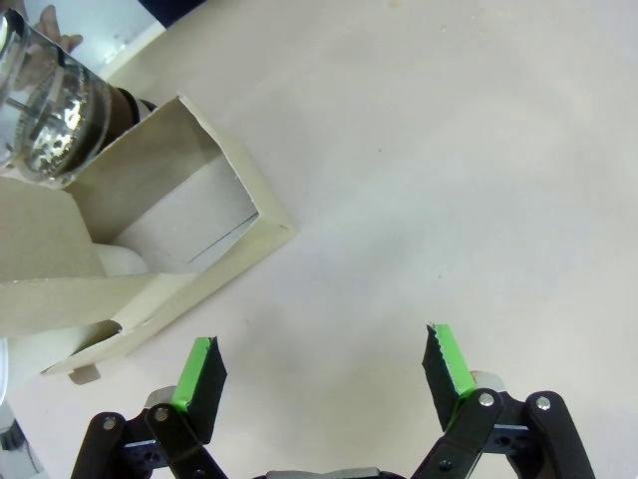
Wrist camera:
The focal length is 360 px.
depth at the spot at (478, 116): 23.5 cm.
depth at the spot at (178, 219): 26.0 cm.
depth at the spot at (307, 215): 24.8 cm.
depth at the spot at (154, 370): 25.6 cm.
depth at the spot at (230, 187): 25.6 cm.
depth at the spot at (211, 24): 27.1 cm.
